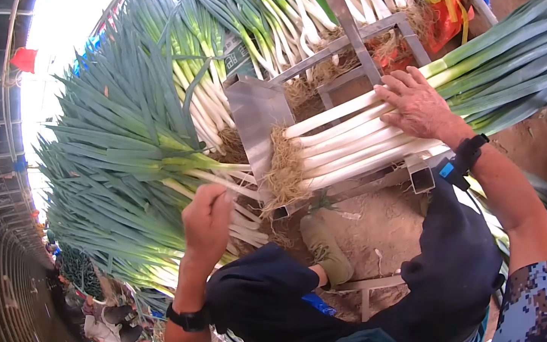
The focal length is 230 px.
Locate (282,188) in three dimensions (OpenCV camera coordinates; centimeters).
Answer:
(1.7, 3.2, 43.9)

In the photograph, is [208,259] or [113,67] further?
[113,67]

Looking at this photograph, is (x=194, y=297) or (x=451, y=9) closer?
(x=194, y=297)

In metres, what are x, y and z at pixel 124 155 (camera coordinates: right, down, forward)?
(-0.476, -0.039, 0.634)

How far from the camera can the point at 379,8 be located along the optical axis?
48.9 cm

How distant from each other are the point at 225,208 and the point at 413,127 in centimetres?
33.4

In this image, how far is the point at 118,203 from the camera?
0.701m

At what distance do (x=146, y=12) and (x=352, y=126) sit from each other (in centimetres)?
93.2

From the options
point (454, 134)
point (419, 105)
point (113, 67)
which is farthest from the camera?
point (113, 67)

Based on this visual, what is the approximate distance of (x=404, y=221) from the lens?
0.612 meters

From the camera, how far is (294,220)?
0.769 meters

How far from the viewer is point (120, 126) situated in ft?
2.096

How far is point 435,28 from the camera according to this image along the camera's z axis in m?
0.421

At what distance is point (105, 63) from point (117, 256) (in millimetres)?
777

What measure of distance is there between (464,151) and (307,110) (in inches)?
20.68

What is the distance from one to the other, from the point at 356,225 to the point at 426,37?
58.6 centimetres

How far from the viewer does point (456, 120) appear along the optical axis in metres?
0.291

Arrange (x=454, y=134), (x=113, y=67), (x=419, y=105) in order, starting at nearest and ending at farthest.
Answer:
(x=454, y=134) < (x=419, y=105) < (x=113, y=67)

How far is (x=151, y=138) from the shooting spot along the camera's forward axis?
2.132 ft

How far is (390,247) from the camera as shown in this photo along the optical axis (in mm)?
639

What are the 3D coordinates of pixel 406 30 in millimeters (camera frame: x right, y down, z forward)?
(283, -299, 371)

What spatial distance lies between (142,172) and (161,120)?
193mm
